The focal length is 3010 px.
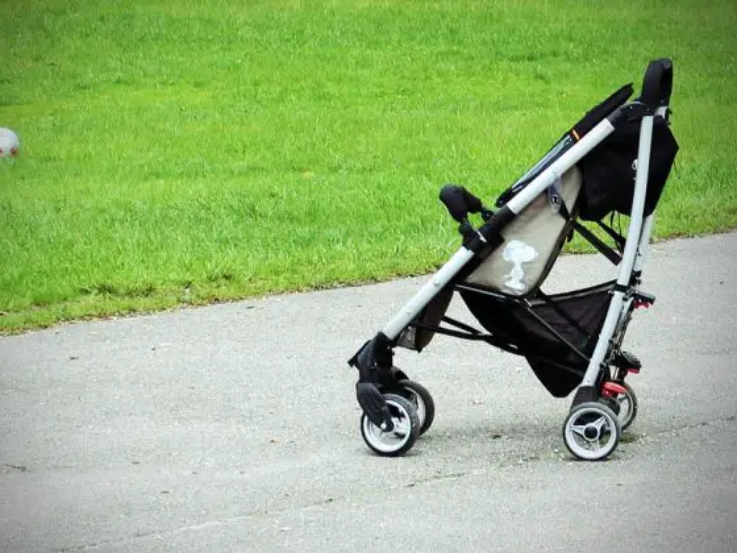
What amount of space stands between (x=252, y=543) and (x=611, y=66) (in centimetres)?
2651

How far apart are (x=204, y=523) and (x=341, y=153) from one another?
17.0 meters

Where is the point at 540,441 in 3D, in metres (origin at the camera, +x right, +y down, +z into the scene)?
(0.70, 0.67, 12.27)

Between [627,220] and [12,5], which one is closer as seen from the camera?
[627,220]

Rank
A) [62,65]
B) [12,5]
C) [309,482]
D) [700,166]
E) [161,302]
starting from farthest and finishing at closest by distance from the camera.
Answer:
[12,5], [62,65], [700,166], [161,302], [309,482]

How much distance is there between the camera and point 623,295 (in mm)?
11702

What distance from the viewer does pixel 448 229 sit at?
67.7 ft

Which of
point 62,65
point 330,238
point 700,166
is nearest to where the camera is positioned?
point 330,238

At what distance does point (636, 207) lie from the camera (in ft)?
37.7

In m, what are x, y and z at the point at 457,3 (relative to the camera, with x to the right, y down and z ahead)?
(1.30, -3.99, 43.98)

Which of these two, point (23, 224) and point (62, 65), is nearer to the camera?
point (23, 224)

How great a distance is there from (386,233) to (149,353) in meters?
5.50

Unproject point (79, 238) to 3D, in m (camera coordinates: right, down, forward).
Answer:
(-1.99, -0.26, 20.75)

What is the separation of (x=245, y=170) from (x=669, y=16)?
17155mm

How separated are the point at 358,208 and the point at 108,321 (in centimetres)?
607

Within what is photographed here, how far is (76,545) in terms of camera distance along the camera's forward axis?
10166 mm

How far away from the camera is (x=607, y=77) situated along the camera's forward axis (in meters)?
35.1

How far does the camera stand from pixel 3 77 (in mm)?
37065

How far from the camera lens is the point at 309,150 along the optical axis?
1095 inches

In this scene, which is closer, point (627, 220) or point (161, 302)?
point (161, 302)

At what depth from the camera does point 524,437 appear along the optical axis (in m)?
12.4

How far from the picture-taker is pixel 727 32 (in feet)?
133

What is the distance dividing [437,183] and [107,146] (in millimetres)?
5609
